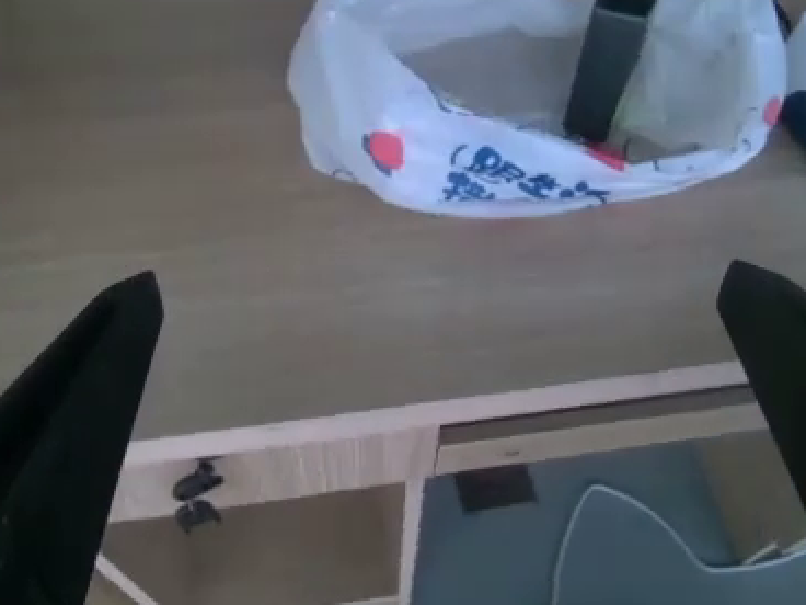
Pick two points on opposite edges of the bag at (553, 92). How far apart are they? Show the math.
Physical span ≈ 30.2 cm
Edge pixels: (289, 70), (778, 112)
Span in pixels = √((778 - 289)² + (112 - 70)²) = 491 px
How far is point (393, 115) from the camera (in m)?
0.40
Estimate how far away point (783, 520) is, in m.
0.90
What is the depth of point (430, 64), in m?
0.53
